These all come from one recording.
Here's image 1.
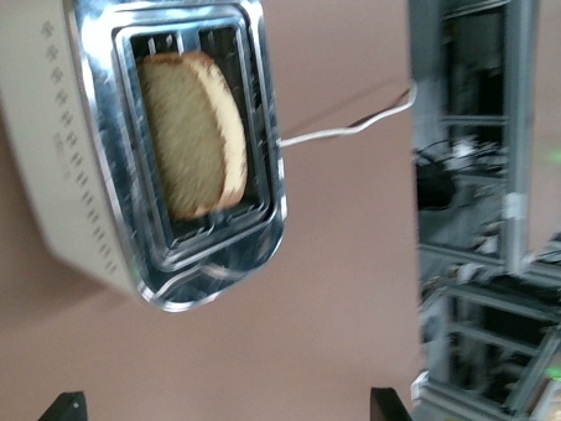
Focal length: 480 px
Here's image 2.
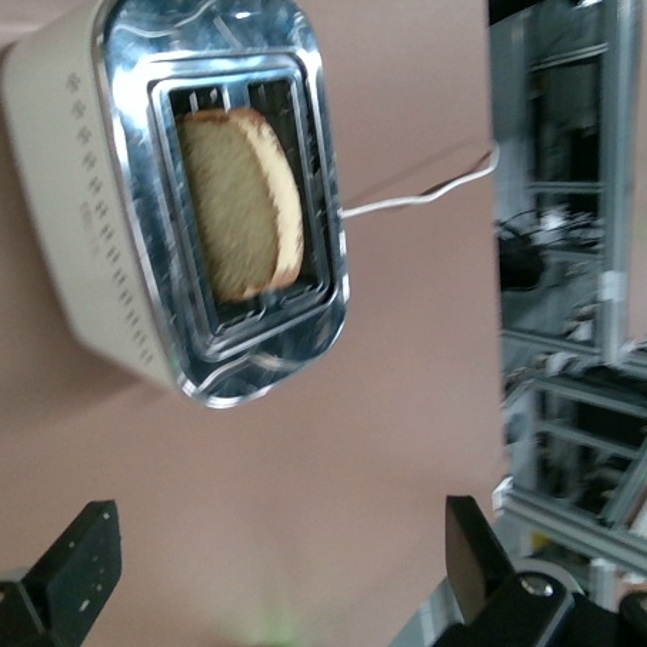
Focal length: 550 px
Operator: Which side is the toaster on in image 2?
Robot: left
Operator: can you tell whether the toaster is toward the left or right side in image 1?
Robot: left
